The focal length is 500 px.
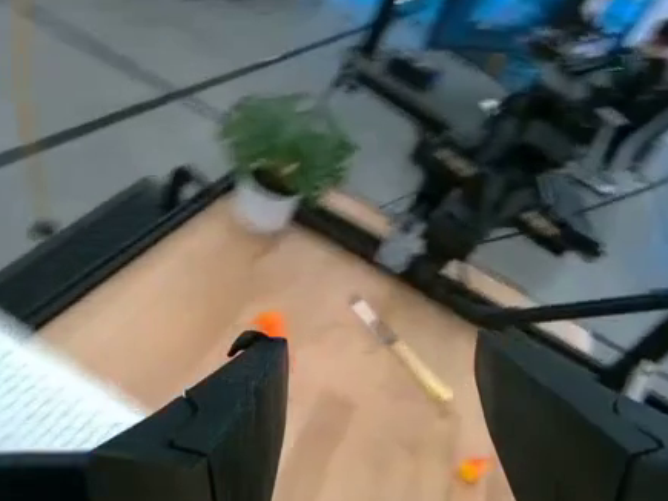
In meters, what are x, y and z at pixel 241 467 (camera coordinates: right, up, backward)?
(-0.013, -0.032, -0.071)

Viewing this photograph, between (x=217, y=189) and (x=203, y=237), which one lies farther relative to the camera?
(x=217, y=189)

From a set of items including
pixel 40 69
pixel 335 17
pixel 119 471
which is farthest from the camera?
pixel 335 17

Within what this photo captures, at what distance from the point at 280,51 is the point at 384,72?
3210 mm

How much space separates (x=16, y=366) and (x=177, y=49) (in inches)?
137.17

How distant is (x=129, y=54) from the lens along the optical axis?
10.089ft

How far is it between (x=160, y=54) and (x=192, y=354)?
124.37 inches

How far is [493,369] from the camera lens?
95mm

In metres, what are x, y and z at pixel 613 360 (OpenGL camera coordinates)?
(0.474, -0.187, -0.834)

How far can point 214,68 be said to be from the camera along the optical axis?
11.146ft

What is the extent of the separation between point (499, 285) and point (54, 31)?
311.8 centimetres

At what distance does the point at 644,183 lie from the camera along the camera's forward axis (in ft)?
15.24

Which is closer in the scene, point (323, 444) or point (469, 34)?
point (323, 444)

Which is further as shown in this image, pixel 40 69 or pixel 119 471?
pixel 40 69

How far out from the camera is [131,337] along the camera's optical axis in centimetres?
56.7

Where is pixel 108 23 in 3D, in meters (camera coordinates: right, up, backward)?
(-1.498, 1.501, -3.305)

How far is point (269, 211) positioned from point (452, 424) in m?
0.40

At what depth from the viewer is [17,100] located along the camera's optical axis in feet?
7.52

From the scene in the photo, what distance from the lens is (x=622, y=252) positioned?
3364mm

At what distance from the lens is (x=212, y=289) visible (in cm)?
67.2

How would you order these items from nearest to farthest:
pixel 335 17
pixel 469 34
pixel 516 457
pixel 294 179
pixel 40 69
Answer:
pixel 516 457 < pixel 294 179 < pixel 469 34 < pixel 40 69 < pixel 335 17

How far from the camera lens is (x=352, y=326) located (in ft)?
2.37

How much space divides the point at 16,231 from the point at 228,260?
1.37 m
